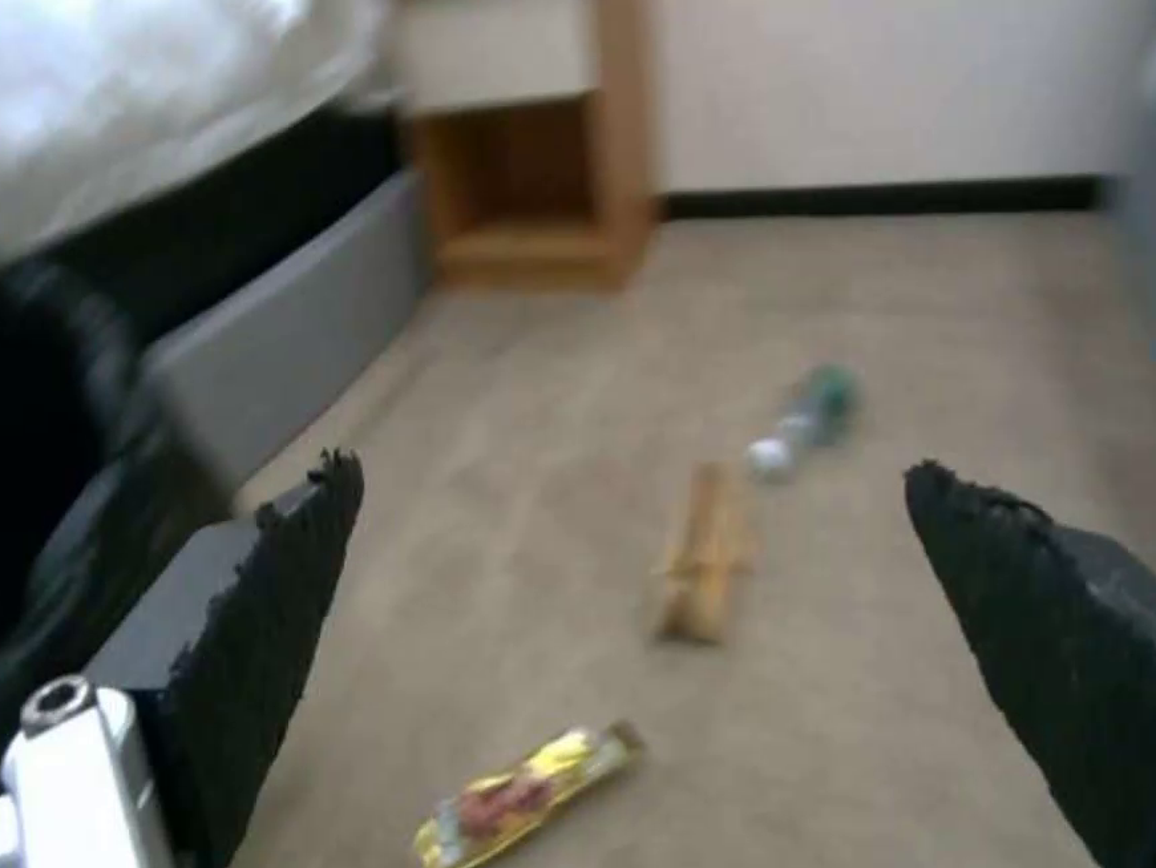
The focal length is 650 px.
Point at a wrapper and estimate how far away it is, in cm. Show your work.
Pixel: (476, 826)
Edge pixels: (499, 773), (536, 830)
Size in the image = sqrt((536 - 499)**2 + (830 - 773)**2) = 68 px
True size ~ 5.4 cm
Depth = focal length * true size / size in the image = 650 * 5.4 / 68 = 51.6 cm
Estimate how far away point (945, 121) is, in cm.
118.9
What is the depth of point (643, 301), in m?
1.18
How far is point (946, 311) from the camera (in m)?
1.00
